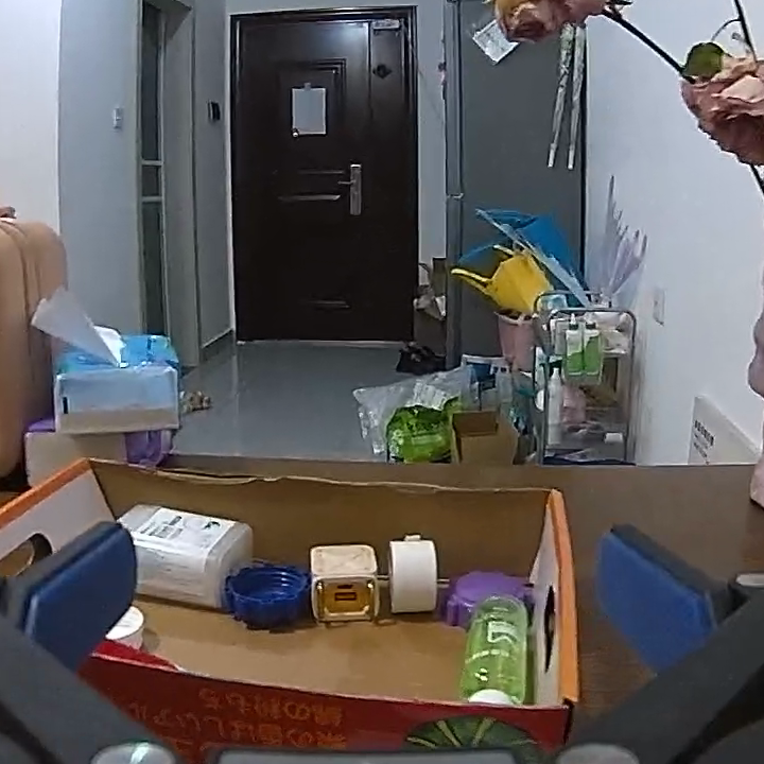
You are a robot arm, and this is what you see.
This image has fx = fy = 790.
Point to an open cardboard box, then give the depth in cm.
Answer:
<563, 603>, 33.5 centimetres
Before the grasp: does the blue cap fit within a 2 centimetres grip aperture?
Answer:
No
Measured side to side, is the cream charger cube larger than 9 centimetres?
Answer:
No
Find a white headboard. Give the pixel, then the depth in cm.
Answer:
Not found
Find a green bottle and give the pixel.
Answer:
<493, 649>
